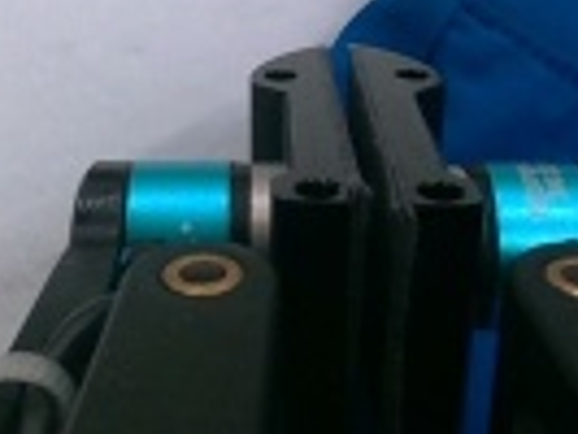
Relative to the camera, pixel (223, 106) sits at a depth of 4.8 inches.
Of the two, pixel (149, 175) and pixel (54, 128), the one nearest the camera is pixel (149, 175).
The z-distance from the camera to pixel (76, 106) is 4.7 inches.
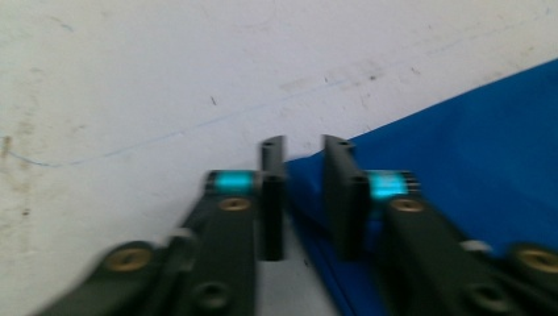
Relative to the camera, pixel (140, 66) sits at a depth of 6.0 inches.
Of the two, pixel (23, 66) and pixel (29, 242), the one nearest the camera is pixel (29, 242).
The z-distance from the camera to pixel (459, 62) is 7.6 inches.
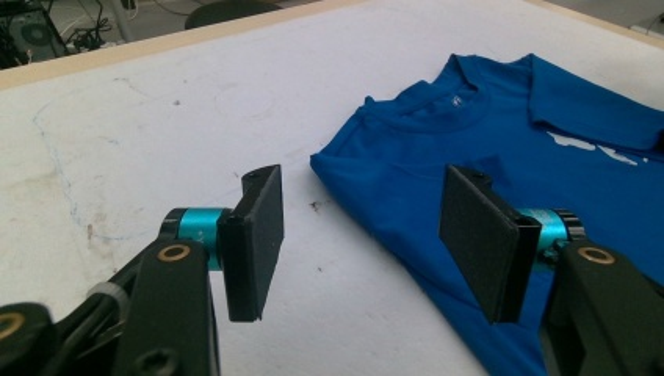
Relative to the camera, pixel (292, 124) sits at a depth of 10.5 inches.
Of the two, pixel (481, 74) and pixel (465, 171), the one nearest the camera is pixel (465, 171).
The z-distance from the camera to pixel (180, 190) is 8.5 inches.
